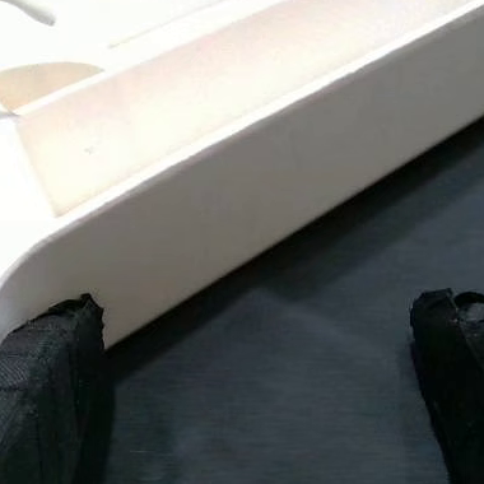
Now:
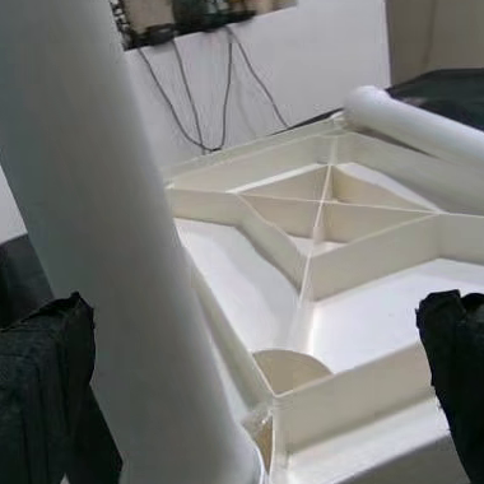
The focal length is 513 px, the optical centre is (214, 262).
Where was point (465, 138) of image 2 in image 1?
out of view
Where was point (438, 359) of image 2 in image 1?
on the gripper
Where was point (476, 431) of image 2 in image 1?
on the gripper
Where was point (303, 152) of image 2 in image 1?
out of view
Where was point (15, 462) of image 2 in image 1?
on the gripper
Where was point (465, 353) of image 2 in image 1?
on the gripper
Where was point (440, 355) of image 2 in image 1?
on the gripper
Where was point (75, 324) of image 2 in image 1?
on the gripper
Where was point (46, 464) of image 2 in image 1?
on the gripper
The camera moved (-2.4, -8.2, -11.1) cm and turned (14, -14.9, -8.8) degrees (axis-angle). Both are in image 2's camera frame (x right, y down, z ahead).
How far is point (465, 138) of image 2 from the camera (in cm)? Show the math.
Match in image 1: out of view, so can't triangulate
Depth ≈ 39.0 cm
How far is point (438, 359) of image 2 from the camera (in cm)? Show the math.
Match in image 1: it moves with the camera, so can't triangulate
Depth ≈ 9.5 cm
